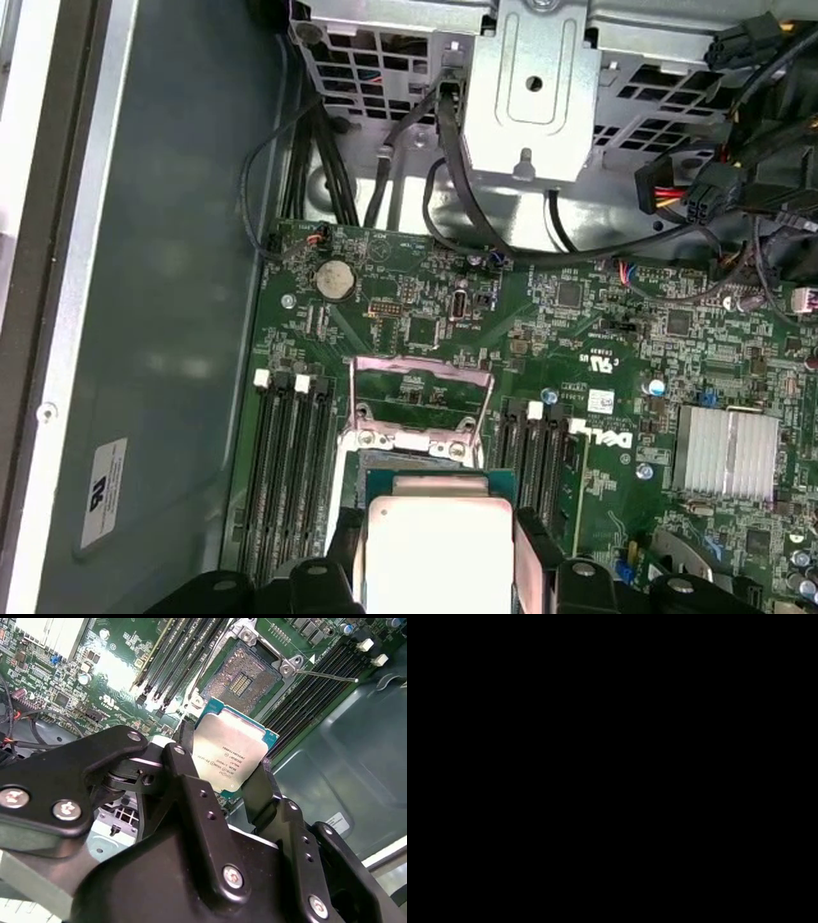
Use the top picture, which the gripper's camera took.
Quick sanity check: the cpu cover at (423, 385) more than 0.13 meters out from the camera? (Y/N) Answer: Y
How long would a straight line from point (658, 185) to the cpu cover at (423, 385) be in metres? Answer: approximately 0.147 meters
Compared with point (161, 208), is point (751, 288) farther from the camera? (Y/N) Answer: Y
Compute the norm of the vector from point (484, 365) to point (751, 288). In metres, please. Answer: approximately 0.144 meters
Let me know the depth of point (676, 21). In metres, please. Answer: approximately 0.189 meters
depth from camera for point (30, 180)
In metres, please. Answer: approximately 0.119 meters
For my depth test, please say which of point (386, 520) and point (484, 365) is the farther object. Answer: point (484, 365)
Depth of point (658, 185) from the viewer in metres? Answer: approximately 0.229 meters
